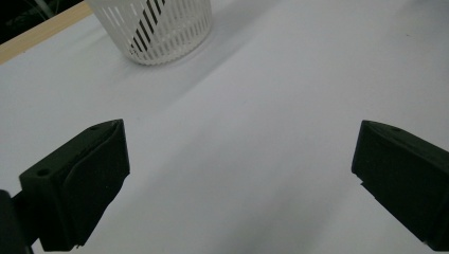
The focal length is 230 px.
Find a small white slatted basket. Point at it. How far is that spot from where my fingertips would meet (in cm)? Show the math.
Where the fingertips would meet: at (245, 131), depth ~ 11.2 cm
Small white slatted basket: at (156, 29), depth ~ 23.3 cm
Ahead = object depth - fingertip depth = 23.3 - 11.2 = 12.1 cm
Right of the fingertips ~ -7.9 cm
Down from the fingertips ~ -10.2 cm
Straight-line distance = sqrt(ahead**2 + right**2 + down**2) = sqrt(12.1**2 + (-7.9)**2 + (-10.2)**2) = 17.7 cm
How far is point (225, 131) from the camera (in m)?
0.216
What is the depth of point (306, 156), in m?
0.195
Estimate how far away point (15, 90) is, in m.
0.279
